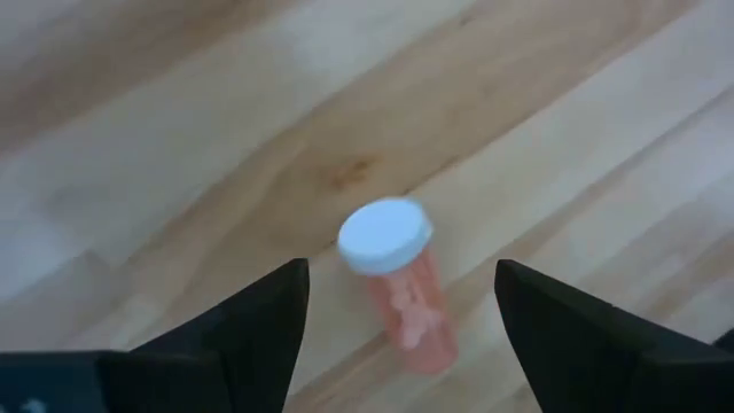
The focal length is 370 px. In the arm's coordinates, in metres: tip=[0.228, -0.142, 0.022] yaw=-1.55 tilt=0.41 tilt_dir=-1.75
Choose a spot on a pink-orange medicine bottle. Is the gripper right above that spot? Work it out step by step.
Pink-orange medicine bottle: at (385, 233)
Where the gripper would land: (395, 264)
Error right in the picture ≈ -0.001 m
Error up in the picture ≈ 0.009 m
Picture right, in the arm's axes = (cos(yaw), sin(yaw)) = (cos(-1.55), sin(-1.55)) = (0.021, -1.000)
Picture up, in the arm's axes = (-sin(yaw), cos(yaw)) = (1.000, 0.021)
Move = error right × picture right + error up × picture up = -0.001 × (0.021, -1.000) + 0.009 × (1.000, 0.021) = (0.009, 0.001) m
Target = tip + move = (0.228, -0.142) + (0.009, 0.001) = (0.237, -0.141) m
Length of the move = √(0.009² + 0.001²) = 0.009 m
Lined up (within 0.02 m)? 0.009 < 0.02, so yes
